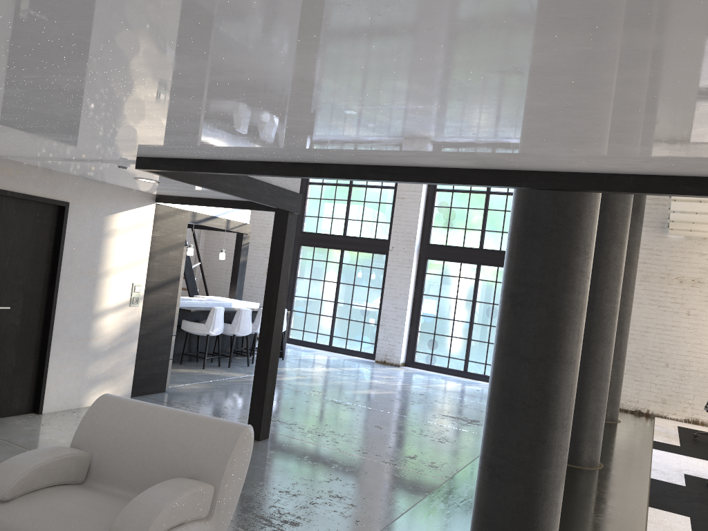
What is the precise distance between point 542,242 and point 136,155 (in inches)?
105

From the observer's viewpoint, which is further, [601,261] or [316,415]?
[316,415]

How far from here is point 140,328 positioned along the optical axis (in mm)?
6878

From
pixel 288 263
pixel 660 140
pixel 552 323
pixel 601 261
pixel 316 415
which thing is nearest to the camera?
pixel 660 140

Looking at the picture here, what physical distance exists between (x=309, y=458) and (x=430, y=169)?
326 cm

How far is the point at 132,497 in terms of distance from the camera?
127 inches

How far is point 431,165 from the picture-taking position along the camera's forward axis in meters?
3.16

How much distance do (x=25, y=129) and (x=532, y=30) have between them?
3.27 m

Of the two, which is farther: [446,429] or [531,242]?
[446,429]

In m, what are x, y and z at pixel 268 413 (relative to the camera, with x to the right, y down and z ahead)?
(-0.82, 1.33, 5.90)

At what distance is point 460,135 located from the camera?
2463 mm

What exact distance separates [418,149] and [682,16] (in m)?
1.61

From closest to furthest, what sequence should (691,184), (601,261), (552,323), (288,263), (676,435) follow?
(691,184) → (552,323) → (288,263) → (601,261) → (676,435)

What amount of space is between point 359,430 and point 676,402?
6112 mm

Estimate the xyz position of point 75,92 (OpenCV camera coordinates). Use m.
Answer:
(-1.18, -0.77, 2.58)

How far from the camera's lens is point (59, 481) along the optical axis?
3158mm

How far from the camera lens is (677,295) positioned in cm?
1004

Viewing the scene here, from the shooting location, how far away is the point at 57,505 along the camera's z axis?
2.90 m

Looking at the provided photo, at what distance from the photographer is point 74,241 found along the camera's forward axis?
19.4 feet

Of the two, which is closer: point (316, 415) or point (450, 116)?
point (450, 116)

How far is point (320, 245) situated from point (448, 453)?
7.77 meters

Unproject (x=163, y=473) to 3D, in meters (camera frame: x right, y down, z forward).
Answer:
(-1.01, 1.05, 3.24)

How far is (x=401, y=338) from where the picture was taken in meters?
12.2
